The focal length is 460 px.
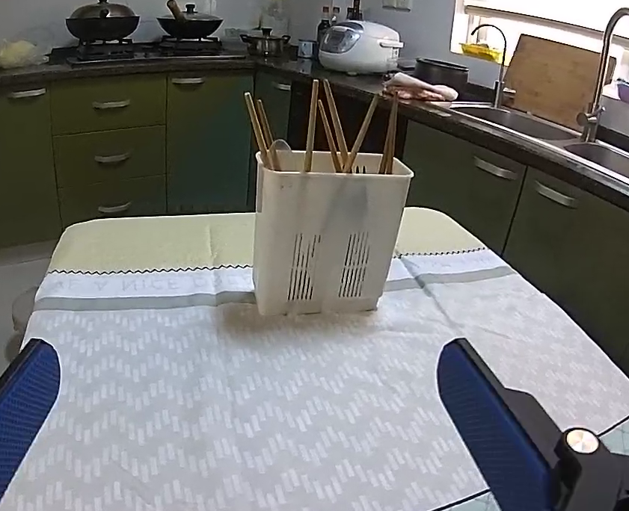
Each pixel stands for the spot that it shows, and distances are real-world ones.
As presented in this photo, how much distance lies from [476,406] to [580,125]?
4.545ft

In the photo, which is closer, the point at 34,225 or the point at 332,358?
the point at 332,358

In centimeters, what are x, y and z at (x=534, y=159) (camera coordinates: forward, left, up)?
(96.6, -51.6, 20.9)

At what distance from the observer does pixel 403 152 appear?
130.5 cm

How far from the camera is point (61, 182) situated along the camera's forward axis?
160.2 centimetres

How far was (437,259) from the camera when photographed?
621 mm

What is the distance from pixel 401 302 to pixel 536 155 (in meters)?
0.664

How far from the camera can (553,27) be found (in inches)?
53.22

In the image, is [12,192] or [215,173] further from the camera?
[215,173]

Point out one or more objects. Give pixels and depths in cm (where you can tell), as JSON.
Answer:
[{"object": "white slotted utensil holder", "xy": [332, 242], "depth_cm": 43.9}, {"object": "cloth-covered table", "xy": [221, 444], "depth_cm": 32.3}, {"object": "sink", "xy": [618, 169]}]

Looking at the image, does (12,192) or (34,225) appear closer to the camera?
(12,192)

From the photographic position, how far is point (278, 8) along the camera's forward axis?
2.279m

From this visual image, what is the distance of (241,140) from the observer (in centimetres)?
200.1

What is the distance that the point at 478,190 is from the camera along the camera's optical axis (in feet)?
3.676

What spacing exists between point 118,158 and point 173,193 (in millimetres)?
311

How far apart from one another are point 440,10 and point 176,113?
1.183 metres

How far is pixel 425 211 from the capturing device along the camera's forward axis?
76.9 cm

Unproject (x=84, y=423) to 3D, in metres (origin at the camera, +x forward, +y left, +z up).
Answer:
(0.311, 0.174, -0.136)
